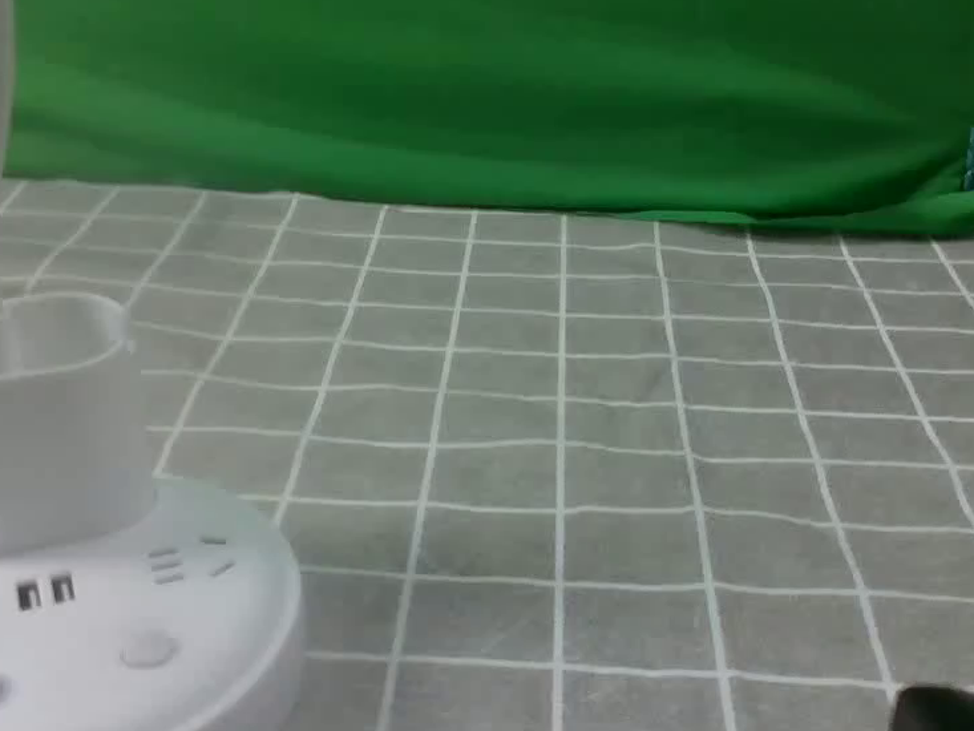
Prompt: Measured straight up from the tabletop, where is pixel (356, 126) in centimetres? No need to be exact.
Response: 4 cm.

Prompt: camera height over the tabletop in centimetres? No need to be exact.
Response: 24 cm.

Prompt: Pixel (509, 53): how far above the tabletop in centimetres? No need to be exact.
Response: 8 cm.

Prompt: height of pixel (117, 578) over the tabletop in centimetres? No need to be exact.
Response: 3 cm.

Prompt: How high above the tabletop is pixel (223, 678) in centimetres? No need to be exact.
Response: 2 cm.

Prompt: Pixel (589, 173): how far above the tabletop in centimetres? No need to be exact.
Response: 2 cm.

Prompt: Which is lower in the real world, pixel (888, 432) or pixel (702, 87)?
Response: Pixel (888, 432).

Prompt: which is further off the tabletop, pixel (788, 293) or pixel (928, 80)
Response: Pixel (928, 80).

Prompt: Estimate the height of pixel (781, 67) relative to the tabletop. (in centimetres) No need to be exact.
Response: 8 cm.

